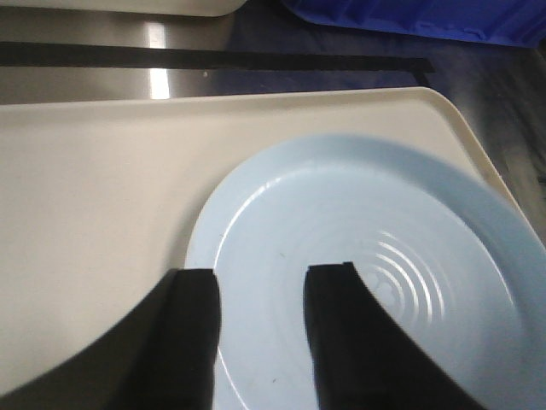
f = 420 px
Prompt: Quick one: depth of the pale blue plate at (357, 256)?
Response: Roughly 24.6 cm.

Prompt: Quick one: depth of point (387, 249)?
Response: Roughly 25.5 cm.

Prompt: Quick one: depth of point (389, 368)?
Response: Roughly 6.8 cm.

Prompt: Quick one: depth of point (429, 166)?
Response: Roughly 27.6 cm.

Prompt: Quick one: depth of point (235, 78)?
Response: Roughly 28.0 cm.

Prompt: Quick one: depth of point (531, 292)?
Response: Roughly 24.8 cm.

